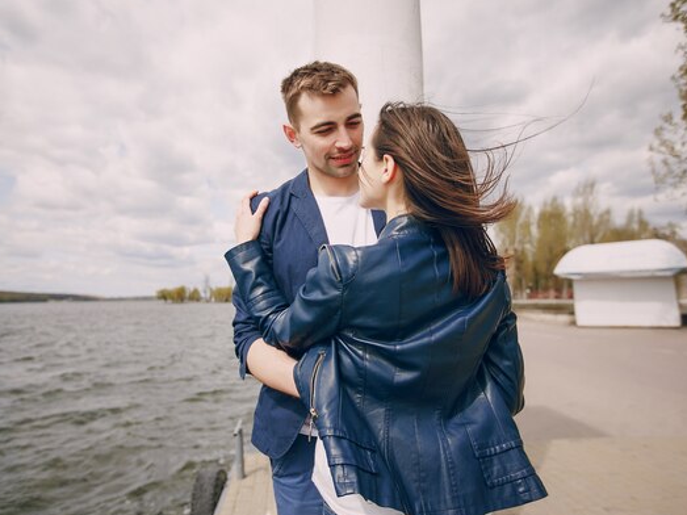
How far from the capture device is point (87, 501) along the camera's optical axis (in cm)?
735

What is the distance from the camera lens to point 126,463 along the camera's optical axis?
30.2ft

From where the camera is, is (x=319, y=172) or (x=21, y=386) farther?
(x=21, y=386)

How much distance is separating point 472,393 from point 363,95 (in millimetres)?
2100

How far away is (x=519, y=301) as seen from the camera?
35606 millimetres

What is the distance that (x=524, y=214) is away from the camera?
37748 mm

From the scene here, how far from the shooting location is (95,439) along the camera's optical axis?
10.7 meters

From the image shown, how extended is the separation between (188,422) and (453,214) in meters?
12.7

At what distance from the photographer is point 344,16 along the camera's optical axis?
2842 mm

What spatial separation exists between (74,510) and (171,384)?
10.9m

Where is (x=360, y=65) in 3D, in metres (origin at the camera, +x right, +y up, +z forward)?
(0.11, 1.29, 2.77)

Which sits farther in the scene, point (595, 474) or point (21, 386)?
point (21, 386)

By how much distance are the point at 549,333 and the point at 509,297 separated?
775 inches

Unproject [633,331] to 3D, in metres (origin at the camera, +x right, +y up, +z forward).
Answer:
(11.52, -2.96, 16.80)

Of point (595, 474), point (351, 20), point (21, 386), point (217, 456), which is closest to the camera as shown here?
point (351, 20)

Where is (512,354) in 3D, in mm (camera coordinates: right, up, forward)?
(536, -307, 1325)

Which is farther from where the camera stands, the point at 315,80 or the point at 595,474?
the point at 595,474

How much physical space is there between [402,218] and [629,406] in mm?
8607

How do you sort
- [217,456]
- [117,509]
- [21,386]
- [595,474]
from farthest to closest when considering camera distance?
[21,386] → [217,456] → [117,509] → [595,474]

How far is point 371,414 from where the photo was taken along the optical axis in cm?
117

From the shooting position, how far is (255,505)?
4.26 m

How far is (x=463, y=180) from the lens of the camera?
123 cm

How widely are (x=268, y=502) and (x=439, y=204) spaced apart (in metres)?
4.30
